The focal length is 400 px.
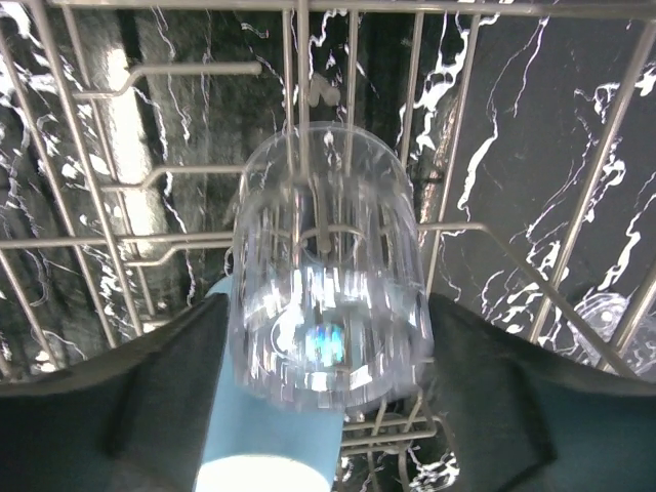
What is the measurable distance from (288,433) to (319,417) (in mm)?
16

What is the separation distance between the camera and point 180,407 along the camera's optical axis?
0.101 meters

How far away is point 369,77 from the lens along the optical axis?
8.48 inches

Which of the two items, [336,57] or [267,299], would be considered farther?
[336,57]

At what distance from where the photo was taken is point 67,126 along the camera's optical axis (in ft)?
0.697

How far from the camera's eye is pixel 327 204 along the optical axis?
139 millimetres

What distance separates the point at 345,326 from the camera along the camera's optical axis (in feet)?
0.429

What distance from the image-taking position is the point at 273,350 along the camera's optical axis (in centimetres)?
13.2

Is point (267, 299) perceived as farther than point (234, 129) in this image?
No

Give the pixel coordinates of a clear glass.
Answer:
[325,272]

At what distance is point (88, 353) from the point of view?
297mm

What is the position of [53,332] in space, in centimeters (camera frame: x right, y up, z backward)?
(-19.9, -5.9, -28.4)

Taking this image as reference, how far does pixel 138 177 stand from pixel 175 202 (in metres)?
0.024

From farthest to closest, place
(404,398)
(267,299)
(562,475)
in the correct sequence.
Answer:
(404,398)
(267,299)
(562,475)

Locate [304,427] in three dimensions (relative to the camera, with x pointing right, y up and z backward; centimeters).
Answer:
(-1.0, -6.8, -15.4)

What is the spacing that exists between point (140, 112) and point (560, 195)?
0.263 metres

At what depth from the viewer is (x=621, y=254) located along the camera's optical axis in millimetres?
299

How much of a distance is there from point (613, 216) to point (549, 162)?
0.240 feet
